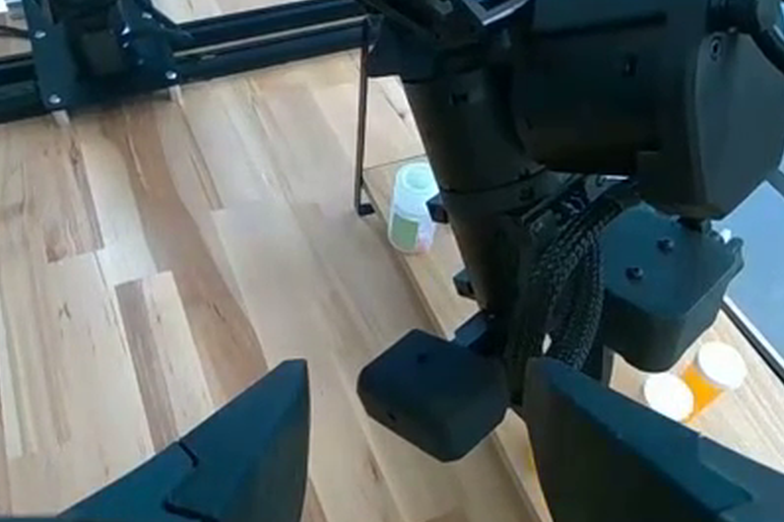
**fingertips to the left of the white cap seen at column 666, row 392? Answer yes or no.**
Yes

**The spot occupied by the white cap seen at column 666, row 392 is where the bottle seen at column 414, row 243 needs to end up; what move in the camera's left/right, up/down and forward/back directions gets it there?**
Right 12.6 cm, then down 8.5 cm, then back 11.6 cm

